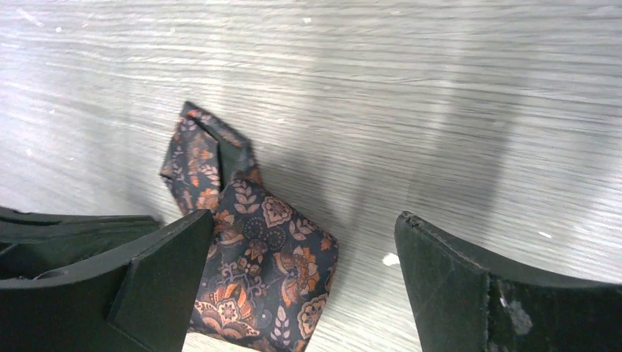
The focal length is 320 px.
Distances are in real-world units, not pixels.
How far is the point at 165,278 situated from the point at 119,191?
194 mm

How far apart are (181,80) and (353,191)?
0.13 m

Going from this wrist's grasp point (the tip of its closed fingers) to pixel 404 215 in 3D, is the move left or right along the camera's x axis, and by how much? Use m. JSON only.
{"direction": "right", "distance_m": 0.045}

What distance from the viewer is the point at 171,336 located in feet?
0.35

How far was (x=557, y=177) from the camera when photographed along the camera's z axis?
0.416ft

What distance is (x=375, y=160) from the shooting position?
0.523 ft

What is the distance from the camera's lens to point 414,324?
0.553 ft

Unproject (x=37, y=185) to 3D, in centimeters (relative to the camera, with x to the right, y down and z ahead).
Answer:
(-27.7, 0.6, 32.3)

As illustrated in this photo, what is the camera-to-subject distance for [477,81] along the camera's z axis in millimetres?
132

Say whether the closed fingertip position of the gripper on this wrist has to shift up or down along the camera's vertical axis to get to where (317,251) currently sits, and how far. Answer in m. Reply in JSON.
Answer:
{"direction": "down", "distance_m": 0.019}

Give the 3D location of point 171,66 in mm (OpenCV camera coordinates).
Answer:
(-89, -75, 207)

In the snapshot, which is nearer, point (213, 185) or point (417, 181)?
point (417, 181)

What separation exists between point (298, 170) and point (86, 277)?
0.12m

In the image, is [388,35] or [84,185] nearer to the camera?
[388,35]

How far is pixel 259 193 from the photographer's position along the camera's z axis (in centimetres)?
17.0

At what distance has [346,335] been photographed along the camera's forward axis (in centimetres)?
18.9

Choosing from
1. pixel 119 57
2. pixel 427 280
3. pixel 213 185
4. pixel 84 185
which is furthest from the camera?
pixel 84 185

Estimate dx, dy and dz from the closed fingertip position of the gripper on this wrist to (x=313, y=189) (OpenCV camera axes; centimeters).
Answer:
(0.7, -1.3, 2.9)

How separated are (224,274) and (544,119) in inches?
6.06

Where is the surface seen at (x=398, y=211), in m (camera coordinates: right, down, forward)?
(0.046, 0.016, 0.159)

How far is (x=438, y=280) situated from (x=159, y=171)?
204 millimetres

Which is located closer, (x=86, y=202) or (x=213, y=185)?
(x=213, y=185)

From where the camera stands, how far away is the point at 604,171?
0.12 meters

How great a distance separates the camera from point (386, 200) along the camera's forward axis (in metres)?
0.16

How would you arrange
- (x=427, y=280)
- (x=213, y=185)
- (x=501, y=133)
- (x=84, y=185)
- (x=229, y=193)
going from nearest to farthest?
(x=427, y=280) → (x=501, y=133) → (x=229, y=193) → (x=213, y=185) → (x=84, y=185)

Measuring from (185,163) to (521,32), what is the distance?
7.74 inches

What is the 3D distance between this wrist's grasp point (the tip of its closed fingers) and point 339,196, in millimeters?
32
